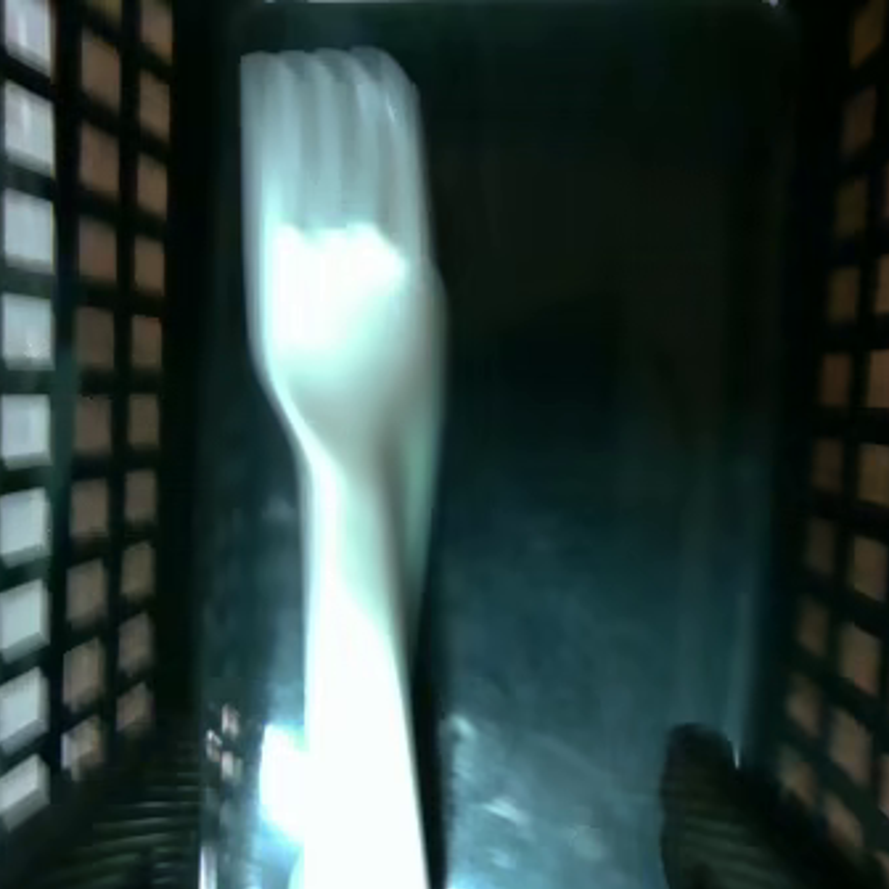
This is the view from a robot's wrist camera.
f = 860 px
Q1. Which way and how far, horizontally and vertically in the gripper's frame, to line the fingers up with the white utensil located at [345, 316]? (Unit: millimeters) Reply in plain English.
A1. The alignment correction needed for the white utensil located at [345, 316] in the gripper's frame is 15 mm to the left and 32 mm up.

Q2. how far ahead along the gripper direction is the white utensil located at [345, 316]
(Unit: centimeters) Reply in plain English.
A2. In the pointing direction, the distance still to close between the jaws and the white utensil located at [345, 316] is 8.3 cm.

